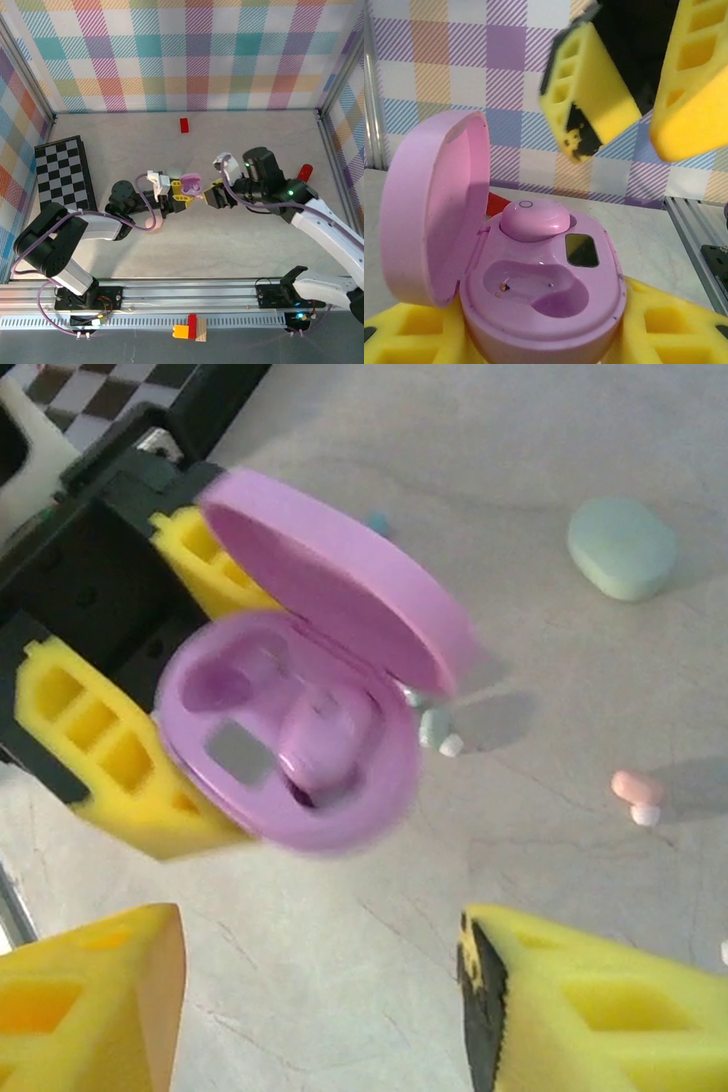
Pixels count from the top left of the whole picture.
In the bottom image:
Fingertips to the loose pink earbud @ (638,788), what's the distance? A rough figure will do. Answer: It's 10 inches.
